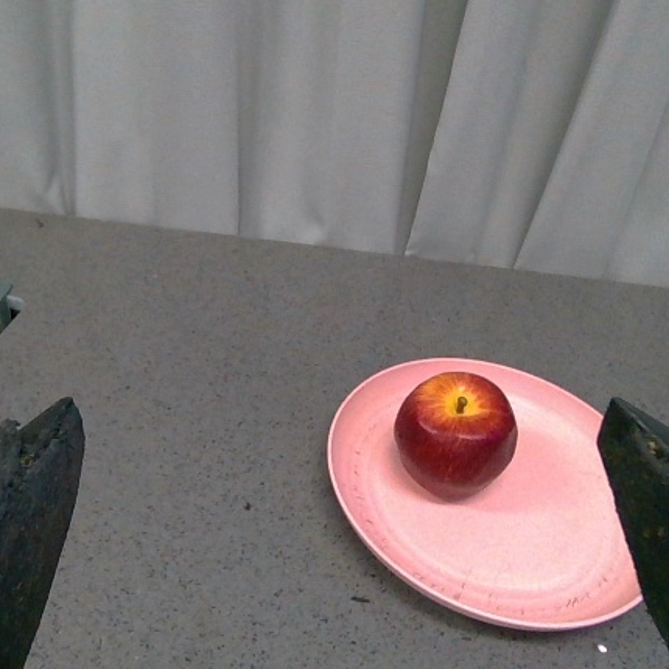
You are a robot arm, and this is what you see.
> Judging by the image, how wide do you think the apple @ <456, 427> is?
That'd be about 8cm.
> Please compute the straight-line distance between the apple @ <456, 427> and the plate @ <529, 556>.
10cm or so.
